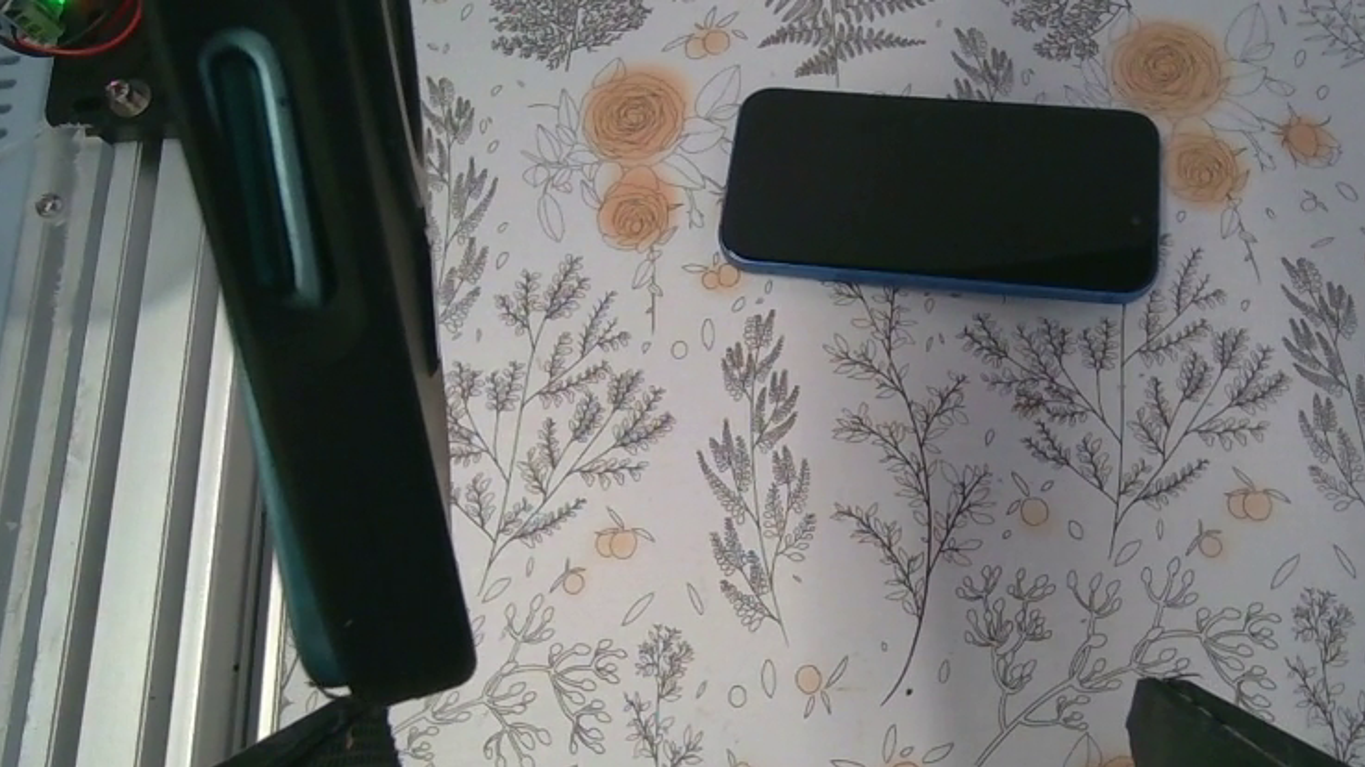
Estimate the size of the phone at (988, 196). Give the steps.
Actual size ≈ 14.6 cm
Endpoints: (729, 176), (1159, 210)
Size in pixels = √((1159 - 729)² + (210 - 176)²) = 431 px
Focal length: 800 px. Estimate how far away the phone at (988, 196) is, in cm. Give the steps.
Depth = focal length × actual size / size in pixels = 800 × 14.6 / 431 = 27.1 cm
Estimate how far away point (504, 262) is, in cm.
28.8
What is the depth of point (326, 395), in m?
0.06
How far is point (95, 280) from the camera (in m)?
0.29
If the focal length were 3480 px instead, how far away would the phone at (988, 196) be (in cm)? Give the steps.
Depth = focal length × actual size / size in pixels = 3480 × 14.6 / 431 = 117.9 cm
